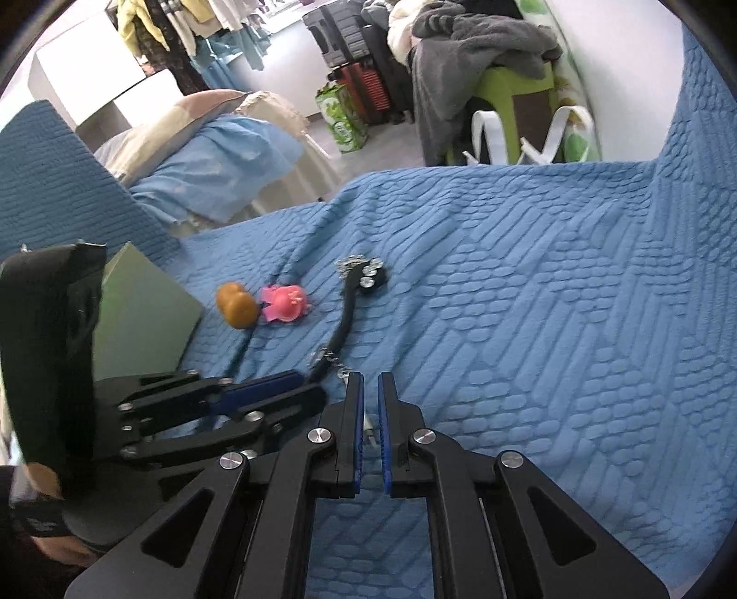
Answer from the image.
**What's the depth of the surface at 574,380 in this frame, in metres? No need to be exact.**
0.12 m

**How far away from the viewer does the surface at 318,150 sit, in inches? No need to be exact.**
31 in

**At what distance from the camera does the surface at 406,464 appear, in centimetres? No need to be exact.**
7 cm

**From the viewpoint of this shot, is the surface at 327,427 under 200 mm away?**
Yes

